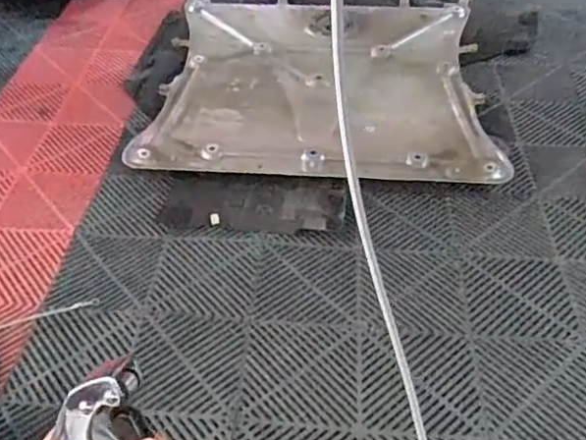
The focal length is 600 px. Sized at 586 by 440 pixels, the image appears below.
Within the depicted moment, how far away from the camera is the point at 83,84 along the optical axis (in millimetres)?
1646

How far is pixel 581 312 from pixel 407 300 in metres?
0.301

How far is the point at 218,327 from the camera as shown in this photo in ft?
3.511

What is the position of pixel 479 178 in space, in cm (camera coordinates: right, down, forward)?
(39.5, -8.8, 130.0)

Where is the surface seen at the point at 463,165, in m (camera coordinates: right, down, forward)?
(0.365, -0.117, 1.311)

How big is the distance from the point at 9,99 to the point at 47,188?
40.6 centimetres

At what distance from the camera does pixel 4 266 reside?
3.889ft

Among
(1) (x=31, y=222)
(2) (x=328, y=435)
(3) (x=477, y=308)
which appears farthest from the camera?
(1) (x=31, y=222)

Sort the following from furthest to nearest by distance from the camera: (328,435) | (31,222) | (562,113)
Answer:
1. (562,113)
2. (31,222)
3. (328,435)

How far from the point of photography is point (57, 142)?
1459 mm

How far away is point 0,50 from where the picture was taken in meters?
1.795

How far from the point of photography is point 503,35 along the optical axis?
5.576ft

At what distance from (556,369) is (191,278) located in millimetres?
659

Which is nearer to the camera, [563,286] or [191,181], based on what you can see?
[563,286]

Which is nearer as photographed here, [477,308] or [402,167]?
[477,308]

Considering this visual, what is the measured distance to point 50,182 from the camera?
53.67 inches

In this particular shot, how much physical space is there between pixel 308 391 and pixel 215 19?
3.826 feet

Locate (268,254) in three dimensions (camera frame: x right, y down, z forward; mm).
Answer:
(-49, 69, 1194)

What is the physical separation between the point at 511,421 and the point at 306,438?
0.320m

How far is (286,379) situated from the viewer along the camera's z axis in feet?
3.280

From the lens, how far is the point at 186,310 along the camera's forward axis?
42.98 inches

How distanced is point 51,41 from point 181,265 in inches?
41.64
